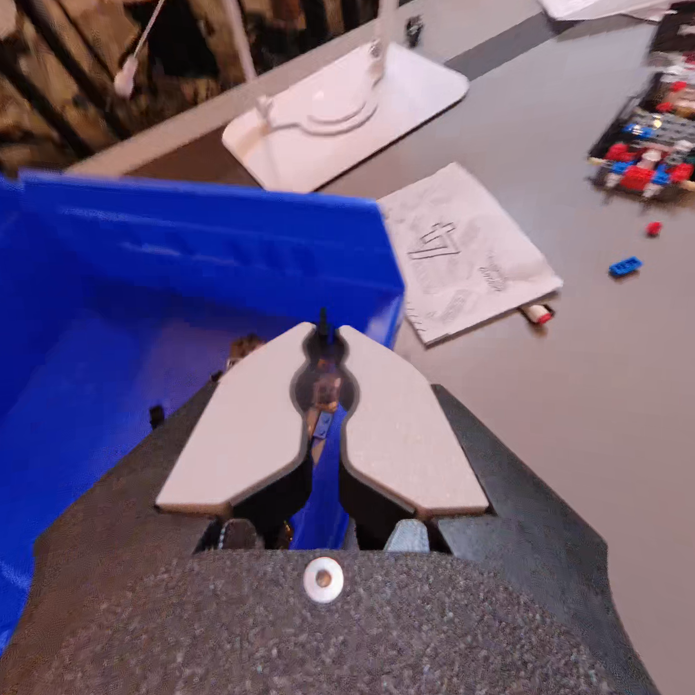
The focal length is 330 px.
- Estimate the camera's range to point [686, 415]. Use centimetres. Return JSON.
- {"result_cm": 18.5}
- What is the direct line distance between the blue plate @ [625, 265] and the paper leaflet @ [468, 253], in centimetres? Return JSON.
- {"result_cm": 9.5}
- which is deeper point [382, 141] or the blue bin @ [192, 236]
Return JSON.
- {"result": "point [382, 141]"}
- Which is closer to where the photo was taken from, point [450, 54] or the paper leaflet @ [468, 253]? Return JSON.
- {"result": "paper leaflet @ [468, 253]"}
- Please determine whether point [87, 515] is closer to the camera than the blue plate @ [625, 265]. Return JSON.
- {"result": true}
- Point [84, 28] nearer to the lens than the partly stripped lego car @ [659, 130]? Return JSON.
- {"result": false}
